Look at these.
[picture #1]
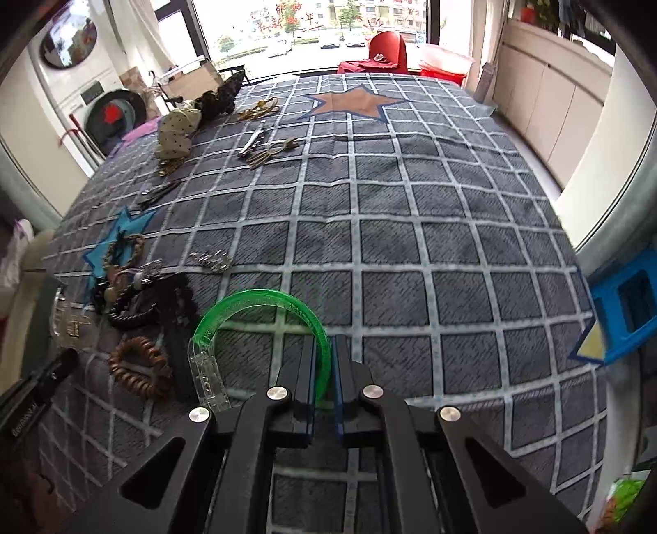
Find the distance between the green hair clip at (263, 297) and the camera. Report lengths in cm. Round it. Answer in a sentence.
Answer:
The depth of the green hair clip at (263, 297) is 13 cm.
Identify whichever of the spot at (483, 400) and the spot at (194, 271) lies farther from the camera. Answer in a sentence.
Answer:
Checking the spot at (483, 400) against the spot at (194, 271), the farther from the camera turns out to be the spot at (194, 271).
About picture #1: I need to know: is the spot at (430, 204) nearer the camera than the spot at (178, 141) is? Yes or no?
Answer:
yes
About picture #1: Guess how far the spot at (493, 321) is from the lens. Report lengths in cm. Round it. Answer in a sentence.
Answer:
The image puts the spot at (493, 321) at a depth of 12 cm.
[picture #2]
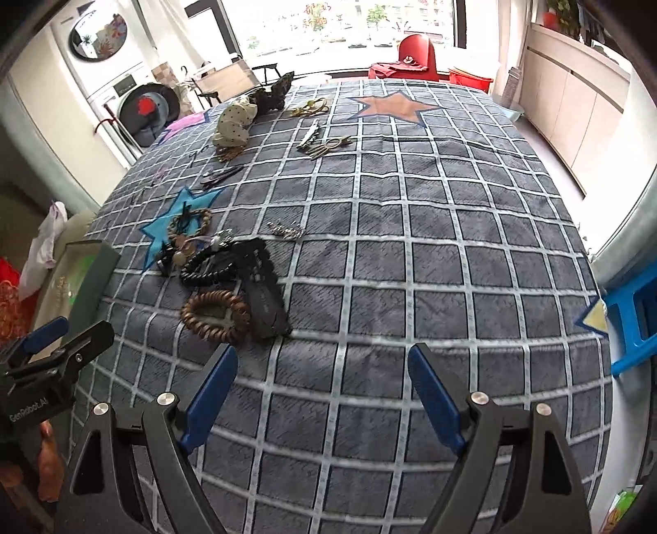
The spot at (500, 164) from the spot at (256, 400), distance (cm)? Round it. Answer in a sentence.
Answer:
The direct distance between the spot at (500, 164) and the spot at (256, 400) works out to 33 cm.
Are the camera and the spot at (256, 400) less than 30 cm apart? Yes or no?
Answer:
yes
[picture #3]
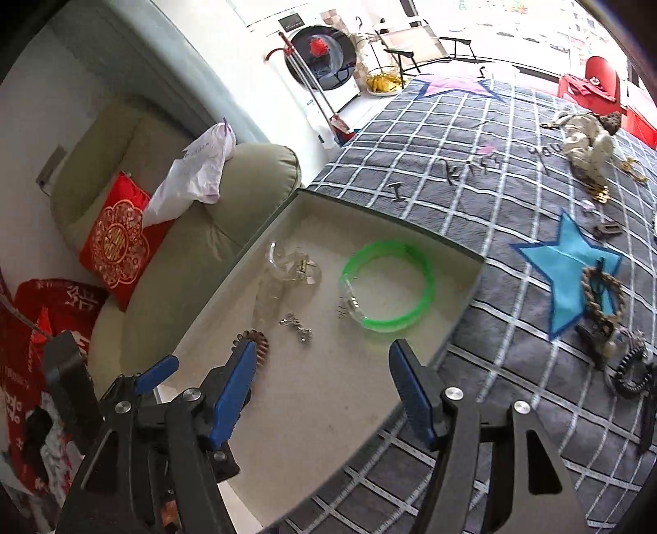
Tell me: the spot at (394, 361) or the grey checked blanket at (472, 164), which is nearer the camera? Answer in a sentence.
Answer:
Comparing the spot at (394, 361) and the grey checked blanket at (472, 164), the smaller distance from the camera belongs to the spot at (394, 361).
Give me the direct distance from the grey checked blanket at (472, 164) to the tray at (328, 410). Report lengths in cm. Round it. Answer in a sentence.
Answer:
As the crow flies, the grey checked blanket at (472, 164) to the tray at (328, 410) is 28 cm.
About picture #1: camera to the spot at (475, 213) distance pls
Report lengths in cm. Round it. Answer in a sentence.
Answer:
The distance from the camera to the spot at (475, 213) is 16 cm.
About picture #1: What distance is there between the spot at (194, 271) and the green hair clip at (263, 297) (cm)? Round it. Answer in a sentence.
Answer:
The segment joining the spot at (194, 271) and the green hair clip at (263, 297) has a length of 7 cm.
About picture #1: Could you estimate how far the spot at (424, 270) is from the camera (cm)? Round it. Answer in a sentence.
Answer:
From where the picture was taken, the spot at (424, 270) is about 14 cm away.
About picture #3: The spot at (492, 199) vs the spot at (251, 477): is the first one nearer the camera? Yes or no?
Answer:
no
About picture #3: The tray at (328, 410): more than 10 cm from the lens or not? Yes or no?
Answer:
yes
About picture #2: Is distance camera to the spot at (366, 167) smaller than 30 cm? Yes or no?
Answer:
yes
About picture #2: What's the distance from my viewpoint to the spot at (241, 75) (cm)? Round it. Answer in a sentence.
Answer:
The spot at (241, 75) lies at roughly 122 cm from the camera.
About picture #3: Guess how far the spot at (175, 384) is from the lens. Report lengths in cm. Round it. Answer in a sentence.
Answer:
Seen from the camera, the spot at (175, 384) lies at a depth of 25 cm.
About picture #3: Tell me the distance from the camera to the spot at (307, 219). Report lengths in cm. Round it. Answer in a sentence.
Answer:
Looking through the camera, the spot at (307, 219) is about 27 cm away.
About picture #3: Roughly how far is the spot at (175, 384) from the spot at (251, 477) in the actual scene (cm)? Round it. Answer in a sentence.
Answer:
A string stretched from the spot at (175, 384) to the spot at (251, 477) would measure 15 cm.
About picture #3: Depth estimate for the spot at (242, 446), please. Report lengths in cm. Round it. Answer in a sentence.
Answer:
Measured from the camera, the spot at (242, 446) is 19 cm away.
